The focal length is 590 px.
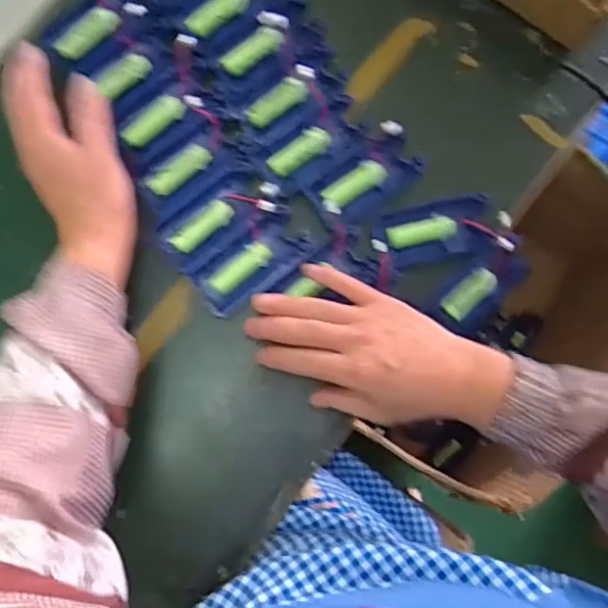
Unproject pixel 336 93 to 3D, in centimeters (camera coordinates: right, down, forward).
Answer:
(2.6, -16.4, 45.9)

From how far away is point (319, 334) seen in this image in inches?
15.75

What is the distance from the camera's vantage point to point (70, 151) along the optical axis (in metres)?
0.398

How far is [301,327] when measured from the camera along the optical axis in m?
0.405

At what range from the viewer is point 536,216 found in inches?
33.60

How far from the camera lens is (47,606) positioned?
0.272m

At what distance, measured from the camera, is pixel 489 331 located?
0.825m

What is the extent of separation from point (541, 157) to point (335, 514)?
34.4 centimetres

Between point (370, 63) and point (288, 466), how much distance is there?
1.085 ft

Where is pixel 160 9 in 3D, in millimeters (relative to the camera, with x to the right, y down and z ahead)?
(-116, -237, 475)

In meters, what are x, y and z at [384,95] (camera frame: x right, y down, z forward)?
(0.074, -0.191, 0.540)

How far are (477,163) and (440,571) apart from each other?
32.9cm

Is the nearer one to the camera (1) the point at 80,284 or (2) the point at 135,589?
(1) the point at 80,284

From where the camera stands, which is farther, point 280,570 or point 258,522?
point 258,522

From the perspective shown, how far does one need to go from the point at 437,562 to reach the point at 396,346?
0.446 feet

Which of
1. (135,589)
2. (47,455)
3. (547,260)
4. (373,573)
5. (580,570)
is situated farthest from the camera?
(547,260)

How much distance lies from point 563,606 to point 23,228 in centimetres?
45.0

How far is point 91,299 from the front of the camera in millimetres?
384

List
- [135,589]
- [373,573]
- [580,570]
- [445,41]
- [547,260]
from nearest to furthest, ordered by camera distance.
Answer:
[373,573] → [135,589] → [445,41] → [580,570] → [547,260]

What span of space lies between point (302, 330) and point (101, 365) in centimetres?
13.2

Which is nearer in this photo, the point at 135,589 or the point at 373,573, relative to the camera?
the point at 373,573

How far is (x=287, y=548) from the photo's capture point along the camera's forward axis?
1.423 ft

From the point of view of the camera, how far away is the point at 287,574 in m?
0.384
